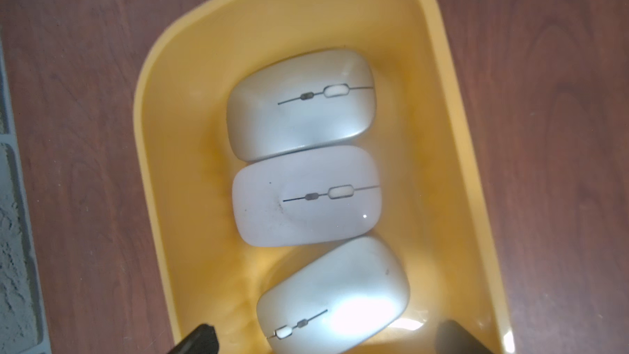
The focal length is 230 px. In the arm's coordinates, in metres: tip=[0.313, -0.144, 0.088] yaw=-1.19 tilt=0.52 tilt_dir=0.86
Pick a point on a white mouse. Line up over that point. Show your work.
White mouse: at (344, 297)
Going straight down, the gripper lands at: (351, 282)
Gap right in the image: about -0.003 m
Gap up in the image: about -0.008 m
Image right, in the arm's axes = (cos(yaw), sin(yaw)) = (cos(-1.19), sin(-1.19)) = (0.372, -0.928)
Image up, in the arm's axes = (-sin(yaw), cos(yaw)) = (0.928, 0.372)
Move = gap right * image right + gap up * image up = -0.003 * (0.372, -0.928) + (-0.008) * (0.928, 0.372) = (-0.009, 0.000) m
Goal = tip + move = (0.313, -0.144) + (-0.009, 0.000) = (0.304, -0.144) m
Length of the move = sqrt((-0.009)^2 + 0.000^2) = 0.009 m
Lined up before the move (within 0.02 m)? 0.009 < 0.02, so yes
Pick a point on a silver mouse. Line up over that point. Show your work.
Silver mouse: at (303, 104)
Going straight down, the gripper lands at: (351, 282)
Gap right in the image: about -0.030 m
Gap up in the image: about 0.106 m
Image right, in the arm's axes = (cos(yaw), sin(yaw)) = (cos(-1.19), sin(-1.19)) = (0.372, -0.928)
Image up, in the arm's axes = (-sin(yaw), cos(yaw)) = (0.928, 0.372)
Move = gap right * image right + gap up * image up = -0.030 * (0.372, -0.928) + 0.106 * (0.928, 0.372) = (0.087, 0.067) m
Goal = tip + move = (0.313, -0.144) + (0.087, 0.067) = (0.400, -0.077) m
Length of the move = sqrt(0.087^2 + 0.067^2) = 0.110 m
Lined up before the move (within 0.02 m)? 0.110 >= 0.02, so no
